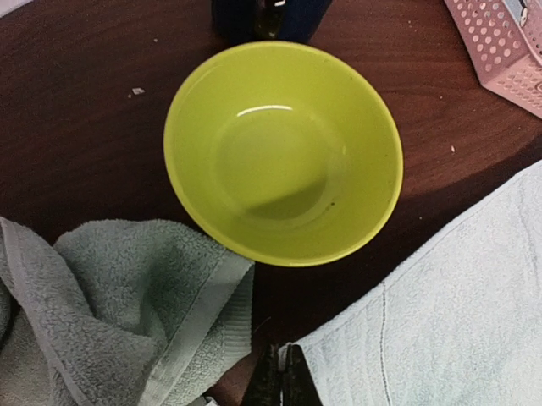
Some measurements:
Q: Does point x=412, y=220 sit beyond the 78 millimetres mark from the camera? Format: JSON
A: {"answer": true}
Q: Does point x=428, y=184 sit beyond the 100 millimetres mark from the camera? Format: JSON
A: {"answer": true}
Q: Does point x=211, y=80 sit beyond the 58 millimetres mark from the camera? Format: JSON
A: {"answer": true}
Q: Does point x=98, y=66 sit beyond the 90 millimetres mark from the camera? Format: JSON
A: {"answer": true}
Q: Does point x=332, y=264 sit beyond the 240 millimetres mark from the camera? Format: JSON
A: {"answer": false}
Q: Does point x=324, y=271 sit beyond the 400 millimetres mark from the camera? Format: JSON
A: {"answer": false}
